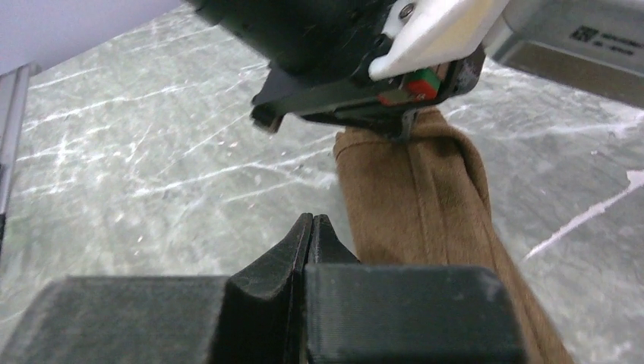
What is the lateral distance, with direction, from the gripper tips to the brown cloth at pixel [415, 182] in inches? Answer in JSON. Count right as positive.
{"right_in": 2.3}
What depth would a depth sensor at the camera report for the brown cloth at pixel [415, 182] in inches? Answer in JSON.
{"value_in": 7.7}
